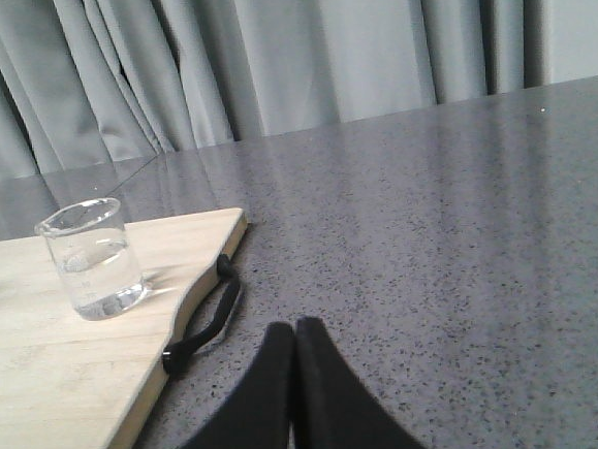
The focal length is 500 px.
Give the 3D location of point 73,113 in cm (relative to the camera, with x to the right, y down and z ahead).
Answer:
(-33.8, -16.8, 76.4)

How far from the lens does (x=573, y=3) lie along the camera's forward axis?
62.9 centimetres

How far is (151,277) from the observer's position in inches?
13.44

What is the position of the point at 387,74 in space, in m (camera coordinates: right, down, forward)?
(0.121, -0.204, 0.690)

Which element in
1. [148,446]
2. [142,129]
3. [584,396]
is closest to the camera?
[584,396]

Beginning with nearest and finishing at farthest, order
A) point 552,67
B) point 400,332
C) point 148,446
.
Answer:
1. point 148,446
2. point 400,332
3. point 552,67

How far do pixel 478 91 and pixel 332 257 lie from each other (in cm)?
45.4

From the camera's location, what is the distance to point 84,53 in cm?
70.8

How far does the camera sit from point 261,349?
0.322 ft

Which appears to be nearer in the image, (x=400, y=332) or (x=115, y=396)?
(x=115, y=396)

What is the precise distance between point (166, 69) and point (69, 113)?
167mm

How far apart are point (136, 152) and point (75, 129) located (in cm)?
9.7

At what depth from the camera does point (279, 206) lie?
46.4cm

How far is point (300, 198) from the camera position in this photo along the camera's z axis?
0.47 meters

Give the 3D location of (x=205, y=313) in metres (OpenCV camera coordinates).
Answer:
(-0.059, 0.056, 0.318)

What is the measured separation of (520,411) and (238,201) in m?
0.35

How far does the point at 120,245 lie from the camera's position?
303 mm

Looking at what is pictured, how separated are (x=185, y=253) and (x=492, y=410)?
232 millimetres

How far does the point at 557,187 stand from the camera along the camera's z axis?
0.38m

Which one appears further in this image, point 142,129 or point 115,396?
point 142,129

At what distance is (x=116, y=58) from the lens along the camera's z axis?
0.70 metres

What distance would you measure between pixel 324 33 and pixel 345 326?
1.722 ft

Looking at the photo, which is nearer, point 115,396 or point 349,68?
point 115,396
